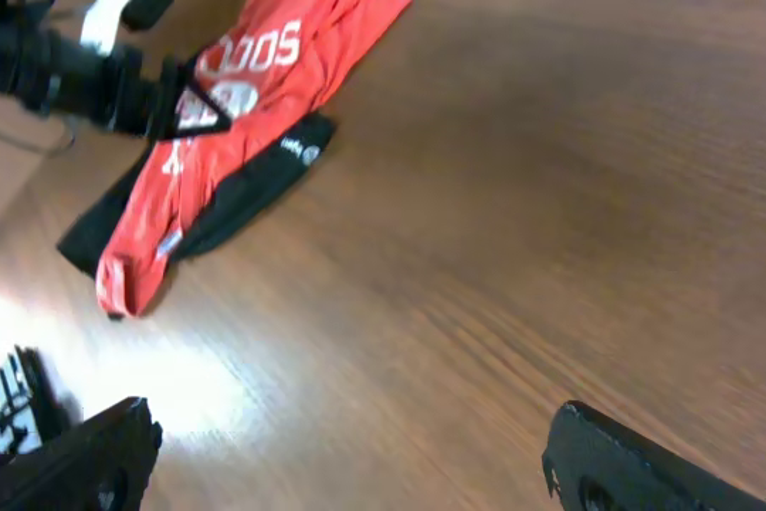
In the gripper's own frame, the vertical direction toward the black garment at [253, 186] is down.
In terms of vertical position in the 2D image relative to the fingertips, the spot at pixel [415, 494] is further down.
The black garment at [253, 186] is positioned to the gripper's left.
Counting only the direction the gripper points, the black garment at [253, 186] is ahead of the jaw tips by 38.4 cm.
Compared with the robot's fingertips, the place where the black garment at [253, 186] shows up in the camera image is higher.
